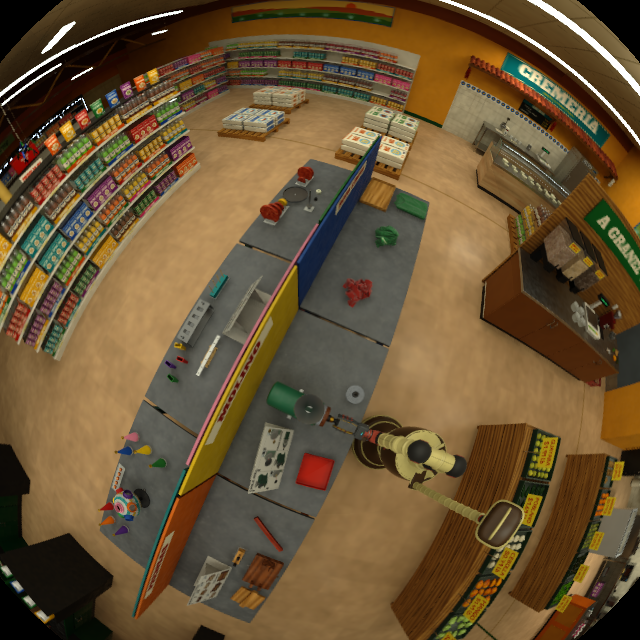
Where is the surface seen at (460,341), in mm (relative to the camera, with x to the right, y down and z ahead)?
(1703, 261, 2662)

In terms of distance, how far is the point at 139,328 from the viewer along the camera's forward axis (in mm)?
2433

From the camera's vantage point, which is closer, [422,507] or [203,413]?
[203,413]

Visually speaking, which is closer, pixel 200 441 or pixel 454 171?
pixel 200 441

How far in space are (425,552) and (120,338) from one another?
14.463 feet

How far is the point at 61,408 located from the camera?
1896 mm

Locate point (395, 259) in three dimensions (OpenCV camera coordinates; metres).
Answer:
(0.652, -0.522, 2.027)

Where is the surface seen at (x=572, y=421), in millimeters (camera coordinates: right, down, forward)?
(4187, 1683, 2298)

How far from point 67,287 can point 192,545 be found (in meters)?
3.33

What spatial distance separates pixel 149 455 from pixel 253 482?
2.905ft

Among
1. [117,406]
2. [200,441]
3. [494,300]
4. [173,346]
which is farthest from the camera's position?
[494,300]

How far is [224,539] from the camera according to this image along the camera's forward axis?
3.738 feet

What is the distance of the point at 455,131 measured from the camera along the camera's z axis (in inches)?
193.36

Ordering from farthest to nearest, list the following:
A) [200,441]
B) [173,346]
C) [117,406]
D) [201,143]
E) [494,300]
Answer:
[201,143], [494,300], [117,406], [173,346], [200,441]

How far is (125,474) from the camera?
120.8 cm

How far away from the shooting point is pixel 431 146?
14.486 feet

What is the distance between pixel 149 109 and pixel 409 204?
364.7cm

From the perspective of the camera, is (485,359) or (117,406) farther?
(485,359)

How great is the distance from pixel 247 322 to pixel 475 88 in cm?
774.0

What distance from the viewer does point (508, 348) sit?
8.786 ft

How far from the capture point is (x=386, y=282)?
6.342ft

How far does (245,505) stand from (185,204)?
12.874ft

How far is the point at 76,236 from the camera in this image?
6.268 ft
